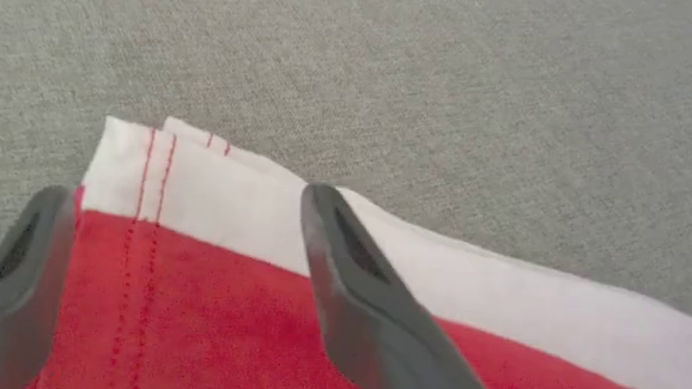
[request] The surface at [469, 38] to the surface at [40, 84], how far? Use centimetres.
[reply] 16.9 centimetres
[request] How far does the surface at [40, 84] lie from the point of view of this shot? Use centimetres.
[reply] 14.7 centimetres
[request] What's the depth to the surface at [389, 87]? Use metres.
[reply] 0.210 metres
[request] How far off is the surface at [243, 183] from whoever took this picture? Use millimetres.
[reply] 154 millimetres
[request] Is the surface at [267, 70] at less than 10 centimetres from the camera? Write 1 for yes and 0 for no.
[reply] 0
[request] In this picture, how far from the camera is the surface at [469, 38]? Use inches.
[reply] 9.8 inches
